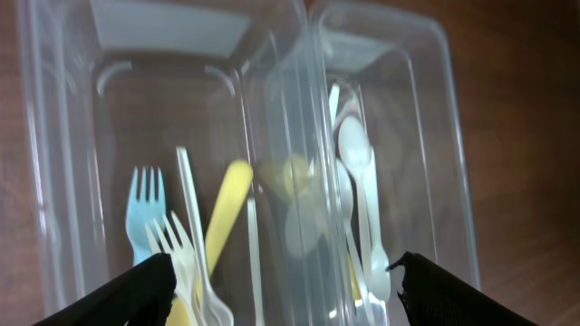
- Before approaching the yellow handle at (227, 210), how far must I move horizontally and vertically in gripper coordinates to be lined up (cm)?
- left 5.1 cm, then down 6.5 cm
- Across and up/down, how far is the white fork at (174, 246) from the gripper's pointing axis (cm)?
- left 8.6 cm, then down 8.0 cm
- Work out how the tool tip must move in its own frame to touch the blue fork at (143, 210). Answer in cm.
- left 10.6 cm, then down 5.2 cm, then forward 10.5 cm
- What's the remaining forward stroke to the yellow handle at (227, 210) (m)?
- 0.125 m
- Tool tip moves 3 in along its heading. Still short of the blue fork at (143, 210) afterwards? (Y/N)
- Y
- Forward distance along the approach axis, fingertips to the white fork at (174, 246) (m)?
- 0.099 m
